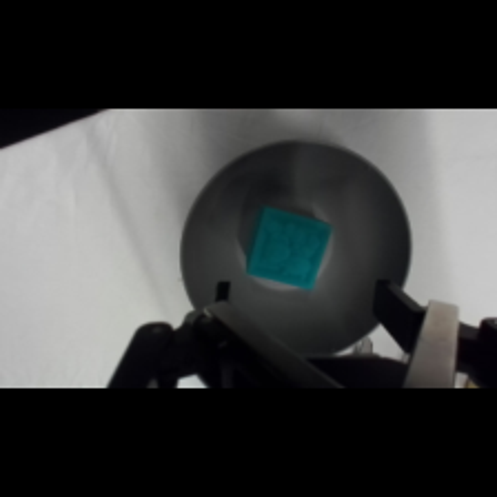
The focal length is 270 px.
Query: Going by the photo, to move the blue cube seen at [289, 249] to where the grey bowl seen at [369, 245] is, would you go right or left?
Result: Right.
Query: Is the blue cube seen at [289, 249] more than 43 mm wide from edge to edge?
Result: Yes.
